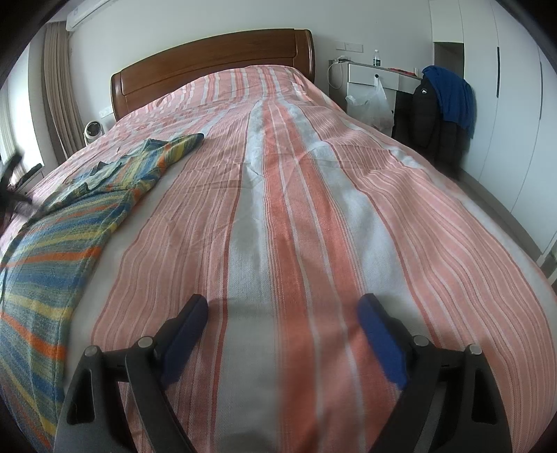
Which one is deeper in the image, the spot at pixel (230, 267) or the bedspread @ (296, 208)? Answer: the bedspread @ (296, 208)
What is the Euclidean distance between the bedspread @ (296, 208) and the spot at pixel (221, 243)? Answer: 5.7 cm
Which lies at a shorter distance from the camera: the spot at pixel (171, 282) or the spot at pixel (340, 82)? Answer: the spot at pixel (171, 282)
